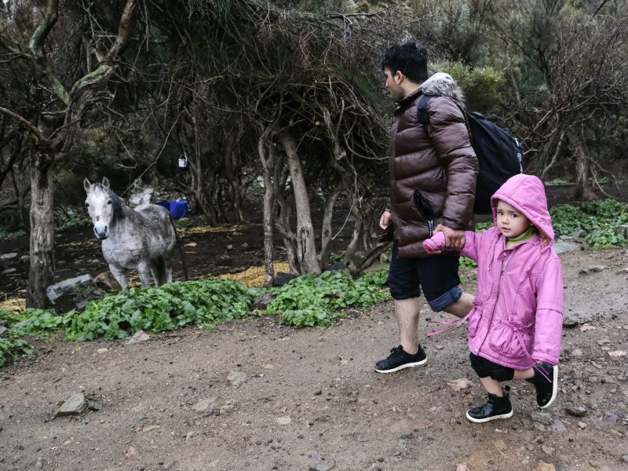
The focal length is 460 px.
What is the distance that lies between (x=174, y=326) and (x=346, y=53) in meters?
3.89

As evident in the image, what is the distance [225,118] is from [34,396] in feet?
17.0

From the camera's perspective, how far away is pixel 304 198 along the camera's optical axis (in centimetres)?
688

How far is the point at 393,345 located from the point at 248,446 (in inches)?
66.2

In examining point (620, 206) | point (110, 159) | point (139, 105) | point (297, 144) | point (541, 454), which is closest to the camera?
point (541, 454)

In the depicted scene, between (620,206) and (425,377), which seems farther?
(620,206)

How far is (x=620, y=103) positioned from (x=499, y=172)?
872 centimetres

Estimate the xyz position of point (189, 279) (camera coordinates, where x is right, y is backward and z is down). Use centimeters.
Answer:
(-222, -828, 78)

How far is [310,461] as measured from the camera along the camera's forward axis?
96.2 inches

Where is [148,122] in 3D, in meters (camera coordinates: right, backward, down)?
(-3.82, -10.71, -2.62)

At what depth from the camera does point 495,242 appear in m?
2.43

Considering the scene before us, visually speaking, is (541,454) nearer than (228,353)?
Yes

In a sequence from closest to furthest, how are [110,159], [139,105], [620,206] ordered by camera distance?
[139,105] → [620,206] → [110,159]

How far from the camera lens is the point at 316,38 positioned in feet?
19.3

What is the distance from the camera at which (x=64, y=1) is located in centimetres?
659

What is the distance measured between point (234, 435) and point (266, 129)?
450cm

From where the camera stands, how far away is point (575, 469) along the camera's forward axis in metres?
2.17

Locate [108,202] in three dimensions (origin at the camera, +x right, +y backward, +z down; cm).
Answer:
(-248, -560, -40)

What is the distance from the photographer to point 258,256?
33.4ft

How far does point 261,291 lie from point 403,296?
314 centimetres

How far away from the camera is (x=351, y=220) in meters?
14.6

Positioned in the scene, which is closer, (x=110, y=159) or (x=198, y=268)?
(x=198, y=268)

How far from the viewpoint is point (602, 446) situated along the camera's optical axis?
2.31m
